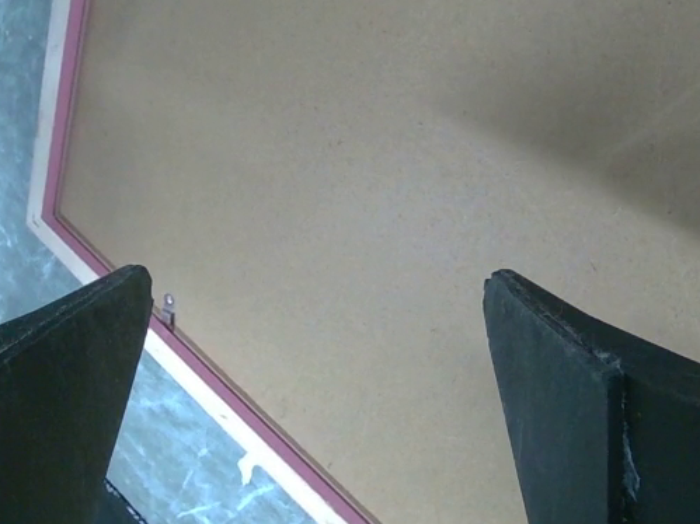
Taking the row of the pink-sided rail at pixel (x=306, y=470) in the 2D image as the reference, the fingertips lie above it.
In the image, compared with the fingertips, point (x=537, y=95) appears higher.
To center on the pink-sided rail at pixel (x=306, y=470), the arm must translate left.
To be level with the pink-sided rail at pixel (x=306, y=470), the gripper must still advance 0.8 centimetres.
